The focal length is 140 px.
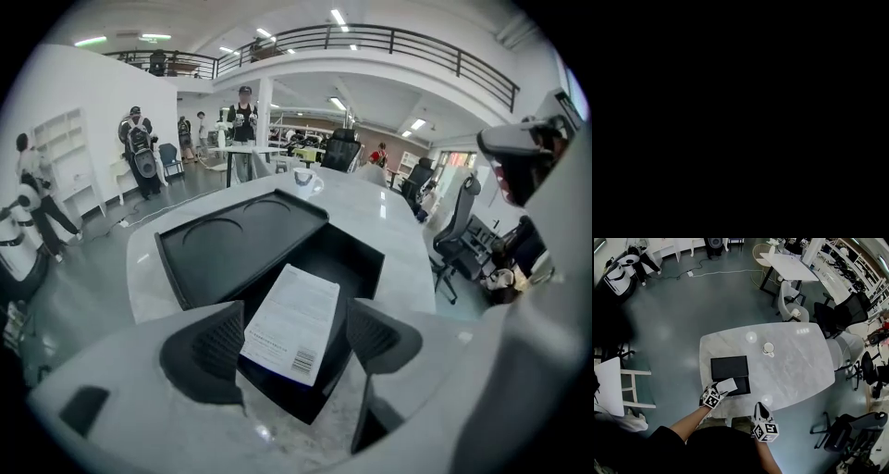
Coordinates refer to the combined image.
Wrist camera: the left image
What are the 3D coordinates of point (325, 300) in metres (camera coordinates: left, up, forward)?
(-0.045, -0.103, 0.198)

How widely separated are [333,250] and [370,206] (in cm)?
38.1

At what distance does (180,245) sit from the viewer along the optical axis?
156 mm

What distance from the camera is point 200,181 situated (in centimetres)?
248.9

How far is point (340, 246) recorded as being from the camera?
0.257 m

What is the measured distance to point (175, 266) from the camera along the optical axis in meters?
0.131

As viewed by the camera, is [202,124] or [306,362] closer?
[306,362]

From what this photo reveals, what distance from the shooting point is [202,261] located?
5.74 inches

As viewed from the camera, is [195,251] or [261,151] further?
[261,151]

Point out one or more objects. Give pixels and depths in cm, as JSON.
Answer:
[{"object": "open black box", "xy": [356, 263], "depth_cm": 24.7}, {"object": "white mug", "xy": [305, 181], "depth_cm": 41.3}]

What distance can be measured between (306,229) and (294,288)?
0.094m

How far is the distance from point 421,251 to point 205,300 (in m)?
0.525

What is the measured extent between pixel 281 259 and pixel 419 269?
1.161 feet

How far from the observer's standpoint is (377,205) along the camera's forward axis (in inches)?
22.54

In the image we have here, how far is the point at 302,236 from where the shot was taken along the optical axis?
0.208m

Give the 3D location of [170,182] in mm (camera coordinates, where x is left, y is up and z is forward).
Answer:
(2713, 1081, 2289)

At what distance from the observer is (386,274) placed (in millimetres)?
260

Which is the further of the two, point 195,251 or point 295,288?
point 295,288
